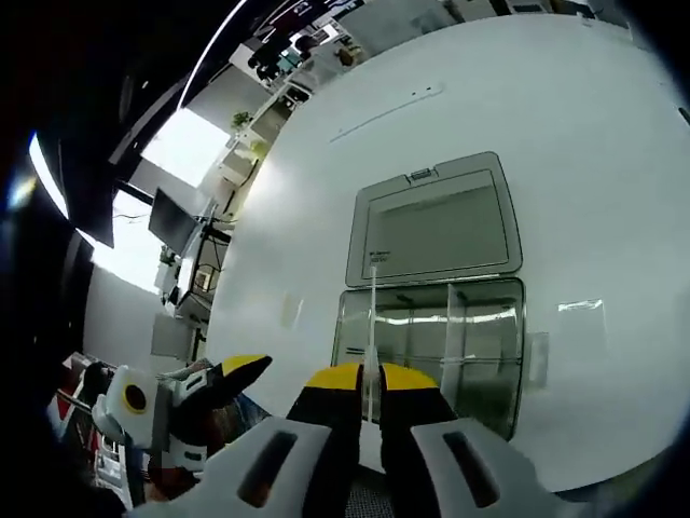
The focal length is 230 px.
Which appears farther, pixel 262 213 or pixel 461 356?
pixel 262 213

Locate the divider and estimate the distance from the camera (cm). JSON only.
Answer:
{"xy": [453, 337], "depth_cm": 14.7}

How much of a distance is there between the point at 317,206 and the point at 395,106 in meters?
0.266

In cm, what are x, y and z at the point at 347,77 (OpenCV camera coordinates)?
(-6.2, -76.3, 70.3)

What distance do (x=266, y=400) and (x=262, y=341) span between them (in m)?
0.108

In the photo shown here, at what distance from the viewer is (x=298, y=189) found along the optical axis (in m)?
0.485

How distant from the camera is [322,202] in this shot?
0.394 meters

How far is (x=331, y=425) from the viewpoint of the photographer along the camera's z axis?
2.40 inches

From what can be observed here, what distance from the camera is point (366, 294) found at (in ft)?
0.697

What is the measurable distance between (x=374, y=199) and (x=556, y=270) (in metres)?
0.204

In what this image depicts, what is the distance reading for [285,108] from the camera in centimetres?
332.4

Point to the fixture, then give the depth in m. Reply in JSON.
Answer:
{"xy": [475, 344], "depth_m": 0.168}

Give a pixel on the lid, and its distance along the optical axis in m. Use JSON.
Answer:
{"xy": [437, 221], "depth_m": 0.199}

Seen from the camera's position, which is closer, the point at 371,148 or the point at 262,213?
the point at 371,148

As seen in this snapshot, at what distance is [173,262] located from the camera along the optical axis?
1.866 metres

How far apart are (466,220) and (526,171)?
0.354ft

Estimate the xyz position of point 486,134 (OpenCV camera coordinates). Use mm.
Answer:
(163, -168, 230)

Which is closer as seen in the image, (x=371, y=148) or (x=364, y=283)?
(x=364, y=283)

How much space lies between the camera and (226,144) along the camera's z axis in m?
3.759

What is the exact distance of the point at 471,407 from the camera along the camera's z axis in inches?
5.76
